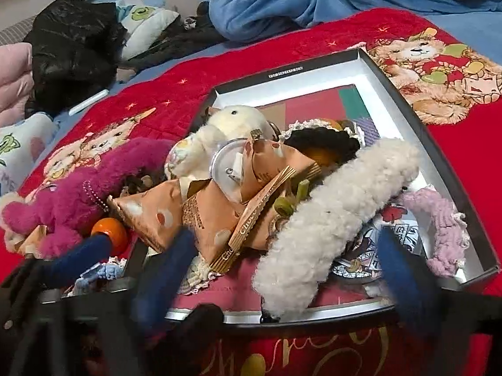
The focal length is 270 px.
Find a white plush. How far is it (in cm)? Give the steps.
Position in the image: (324, 223)
Edge pixels: (306, 200), (352, 238)
Size in pixels = √((352 − 306)² + (238 − 200)²) = 60 px
Physical size ≈ 2.9 cm
Depth = focal length × physical size ÷ size in pixels = 270 × 2.9 ÷ 60 = 13.1 cm
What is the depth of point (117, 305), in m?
0.059
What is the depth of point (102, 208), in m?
0.224
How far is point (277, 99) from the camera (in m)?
0.345
